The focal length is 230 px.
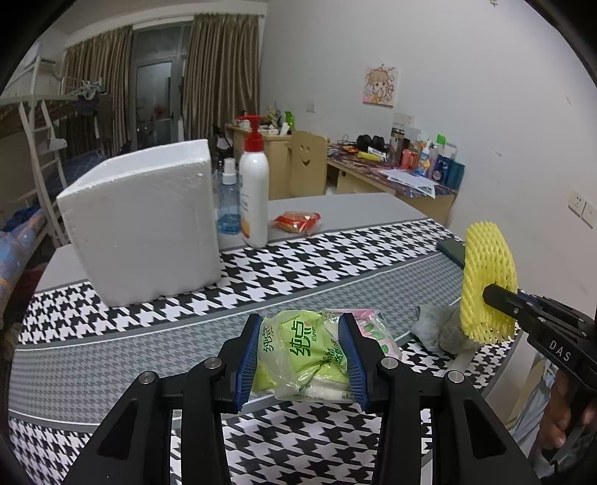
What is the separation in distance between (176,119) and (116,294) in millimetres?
3704

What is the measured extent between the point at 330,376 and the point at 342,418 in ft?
0.354

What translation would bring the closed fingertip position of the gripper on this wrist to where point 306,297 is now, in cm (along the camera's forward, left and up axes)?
(15.0, -0.8, -1.1)

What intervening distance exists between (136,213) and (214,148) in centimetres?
311.9

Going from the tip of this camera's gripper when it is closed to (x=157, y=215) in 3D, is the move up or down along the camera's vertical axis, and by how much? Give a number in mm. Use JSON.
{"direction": "up", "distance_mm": 77}

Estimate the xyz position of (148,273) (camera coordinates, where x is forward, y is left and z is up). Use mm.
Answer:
(220, 172, -16)

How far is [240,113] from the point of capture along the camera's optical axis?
9.417 ft

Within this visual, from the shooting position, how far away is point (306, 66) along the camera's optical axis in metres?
1.758

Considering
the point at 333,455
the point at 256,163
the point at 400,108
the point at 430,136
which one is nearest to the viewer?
the point at 333,455

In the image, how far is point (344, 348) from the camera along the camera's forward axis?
0.098 m

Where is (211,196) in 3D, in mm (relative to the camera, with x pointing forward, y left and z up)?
(206, 86, 62)

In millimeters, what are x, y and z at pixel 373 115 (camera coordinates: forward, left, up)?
(1315, -513, 1009)

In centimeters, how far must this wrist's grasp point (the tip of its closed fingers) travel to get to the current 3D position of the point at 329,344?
3.3

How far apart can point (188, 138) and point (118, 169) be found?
336.8 centimetres

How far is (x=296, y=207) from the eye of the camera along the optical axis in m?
0.489

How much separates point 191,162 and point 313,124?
2.164 m

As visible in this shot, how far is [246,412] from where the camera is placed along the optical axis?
0.525ft

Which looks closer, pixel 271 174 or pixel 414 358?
pixel 414 358

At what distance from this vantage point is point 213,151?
9.024 ft

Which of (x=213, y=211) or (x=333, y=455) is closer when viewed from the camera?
(x=333, y=455)

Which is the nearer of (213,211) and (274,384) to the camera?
(274,384)

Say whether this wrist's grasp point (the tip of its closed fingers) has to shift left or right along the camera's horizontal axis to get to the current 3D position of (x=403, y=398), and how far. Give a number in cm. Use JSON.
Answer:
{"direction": "right", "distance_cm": 3.3}

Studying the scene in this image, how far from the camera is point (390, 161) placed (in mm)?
1129

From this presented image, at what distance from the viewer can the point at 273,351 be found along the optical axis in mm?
95

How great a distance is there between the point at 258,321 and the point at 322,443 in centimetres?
13.1

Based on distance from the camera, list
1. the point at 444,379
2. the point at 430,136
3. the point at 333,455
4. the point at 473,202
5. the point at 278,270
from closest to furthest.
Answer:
the point at 444,379, the point at 333,455, the point at 278,270, the point at 473,202, the point at 430,136

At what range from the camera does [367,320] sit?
0.123 m
